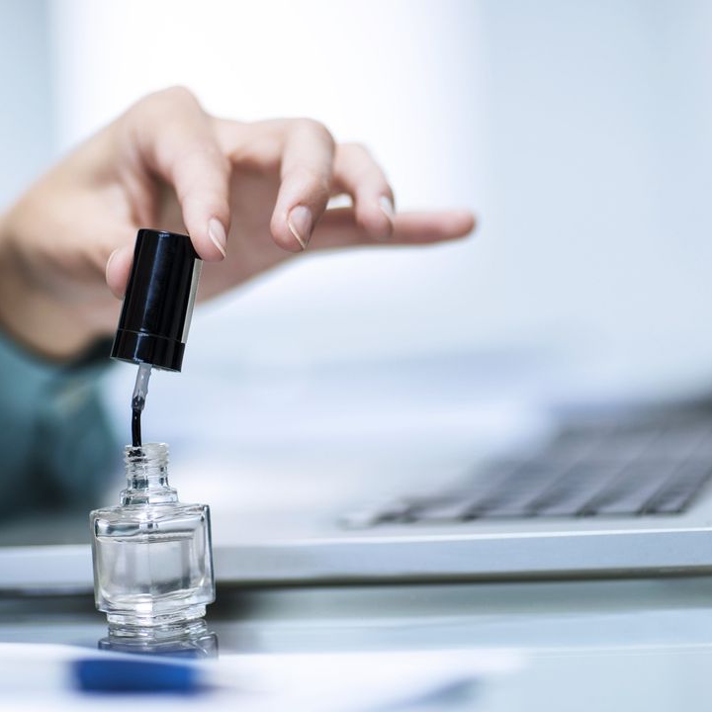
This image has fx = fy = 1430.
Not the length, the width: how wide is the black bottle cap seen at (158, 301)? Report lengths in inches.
0.6 in
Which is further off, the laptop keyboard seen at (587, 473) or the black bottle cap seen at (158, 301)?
the laptop keyboard
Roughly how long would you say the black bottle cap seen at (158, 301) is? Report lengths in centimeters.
2.9 cm
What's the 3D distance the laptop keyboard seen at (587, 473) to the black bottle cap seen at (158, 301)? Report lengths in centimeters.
19.9 cm
